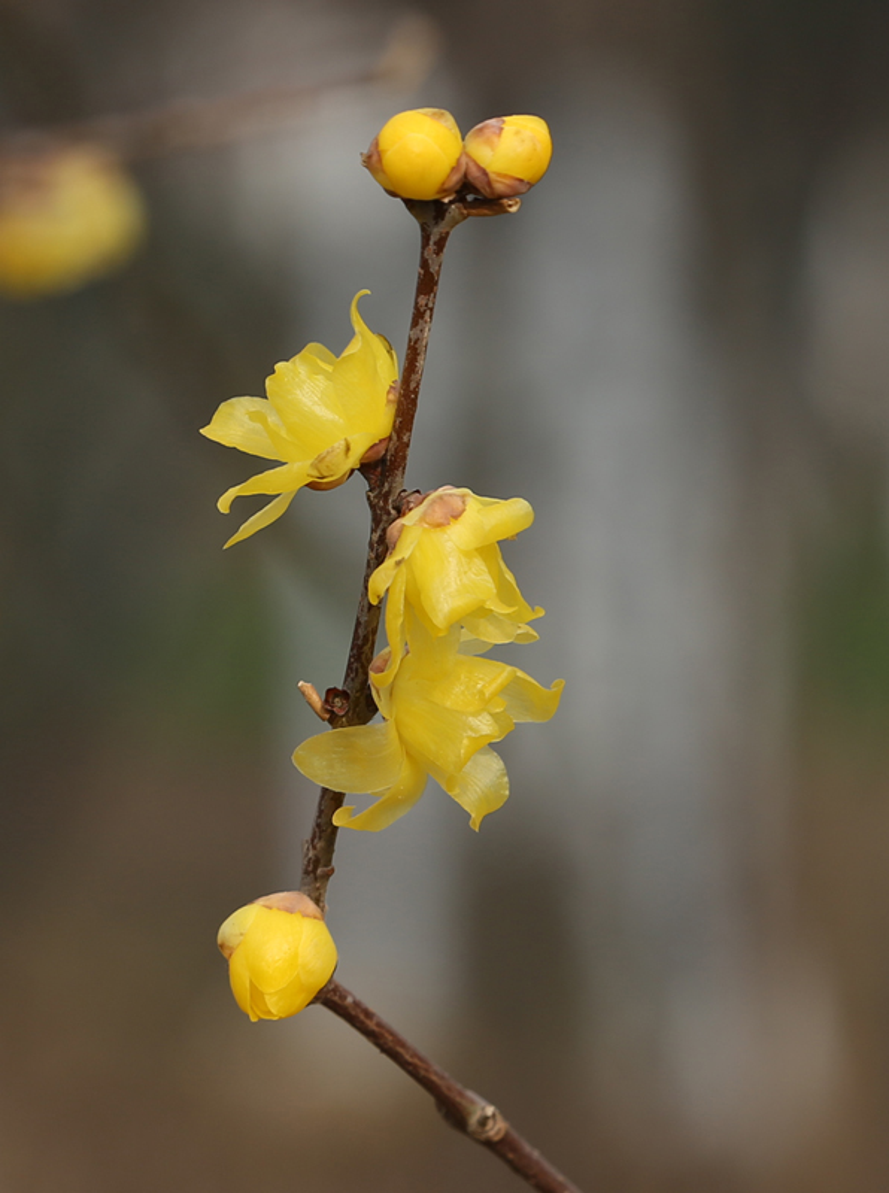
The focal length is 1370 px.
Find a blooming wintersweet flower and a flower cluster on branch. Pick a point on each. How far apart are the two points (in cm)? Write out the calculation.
Blooming wintersweet flower: at (428, 732), depth ≈ 12.8 cm
Flower cluster on branch: at (440, 665), depth ≈ 12.9 cm
Offset across the image ≈ 0.6 cm
Depth offset = 12.9 - 12.8 = 0.1 cm
Distance = √(offset across the image² + depth offset²) = √(0.6² + 0.1²) = 0.6 cm
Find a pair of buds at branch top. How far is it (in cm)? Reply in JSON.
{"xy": [455, 158], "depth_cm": 11.6}
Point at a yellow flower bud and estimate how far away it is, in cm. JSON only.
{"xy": [278, 955], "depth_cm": 12.8}
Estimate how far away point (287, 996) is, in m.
0.128
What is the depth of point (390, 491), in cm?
12.7
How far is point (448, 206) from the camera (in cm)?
11.9
